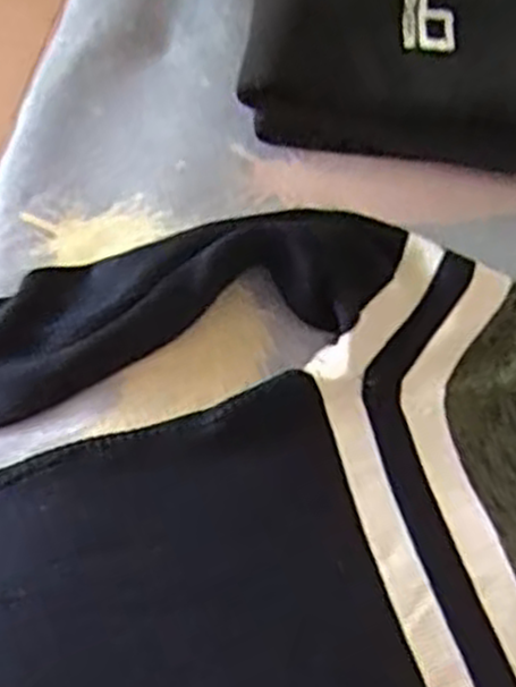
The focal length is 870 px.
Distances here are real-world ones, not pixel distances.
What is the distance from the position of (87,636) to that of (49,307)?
0.257 metres

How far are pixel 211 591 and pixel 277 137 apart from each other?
1.295ft

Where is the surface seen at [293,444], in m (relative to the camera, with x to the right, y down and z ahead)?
(0.022, 0.069, 0.598)

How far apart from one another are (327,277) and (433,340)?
9.0cm

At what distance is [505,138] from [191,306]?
29.8 centimetres

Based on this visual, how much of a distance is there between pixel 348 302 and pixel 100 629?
0.300m

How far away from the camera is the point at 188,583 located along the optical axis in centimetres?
53.0

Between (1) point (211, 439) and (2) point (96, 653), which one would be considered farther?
(1) point (211, 439)

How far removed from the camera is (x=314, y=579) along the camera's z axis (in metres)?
0.549

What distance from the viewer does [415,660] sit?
0.541 meters

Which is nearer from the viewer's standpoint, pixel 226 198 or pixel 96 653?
pixel 96 653

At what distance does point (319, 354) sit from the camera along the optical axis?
0.642m

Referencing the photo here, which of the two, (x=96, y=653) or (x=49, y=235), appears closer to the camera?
(x=96, y=653)

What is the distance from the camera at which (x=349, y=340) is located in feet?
2.106

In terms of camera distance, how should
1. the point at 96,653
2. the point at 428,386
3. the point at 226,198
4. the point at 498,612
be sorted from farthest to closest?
the point at 226,198, the point at 428,386, the point at 498,612, the point at 96,653

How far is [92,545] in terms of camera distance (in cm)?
53.7

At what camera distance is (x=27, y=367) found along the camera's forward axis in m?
0.621

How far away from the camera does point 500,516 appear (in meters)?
0.610

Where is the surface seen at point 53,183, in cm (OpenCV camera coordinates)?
(-17.5, -13.7, 73.2)

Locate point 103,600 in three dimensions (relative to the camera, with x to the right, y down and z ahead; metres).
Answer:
(-0.094, 0.157, 0.521)

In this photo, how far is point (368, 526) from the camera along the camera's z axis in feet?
1.916

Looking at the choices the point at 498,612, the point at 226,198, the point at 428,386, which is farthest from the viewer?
the point at 226,198

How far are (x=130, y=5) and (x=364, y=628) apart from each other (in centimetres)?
60.0
